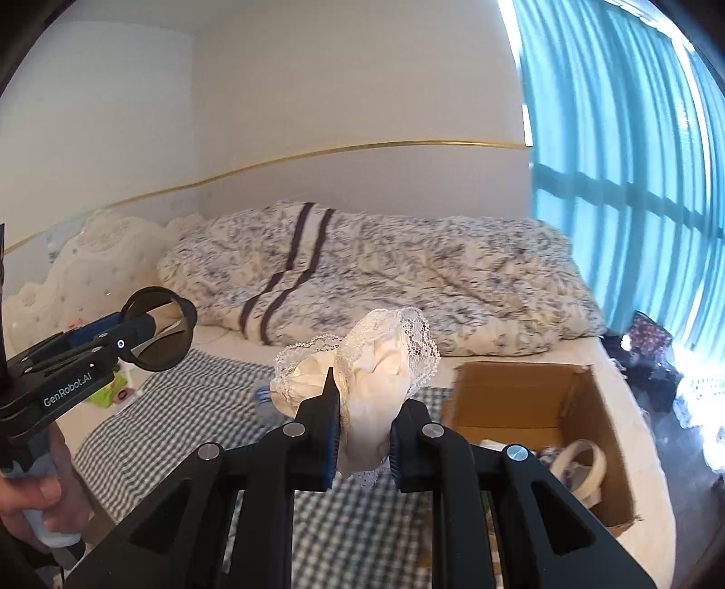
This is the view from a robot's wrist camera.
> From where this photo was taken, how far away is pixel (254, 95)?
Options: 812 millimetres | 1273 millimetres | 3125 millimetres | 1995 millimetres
1273 millimetres
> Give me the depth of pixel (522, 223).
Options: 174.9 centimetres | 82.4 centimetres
82.4 centimetres
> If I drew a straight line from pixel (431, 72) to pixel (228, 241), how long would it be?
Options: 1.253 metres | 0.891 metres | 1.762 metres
1.253 metres
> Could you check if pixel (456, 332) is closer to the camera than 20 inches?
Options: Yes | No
No
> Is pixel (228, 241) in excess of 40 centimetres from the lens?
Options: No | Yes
Yes
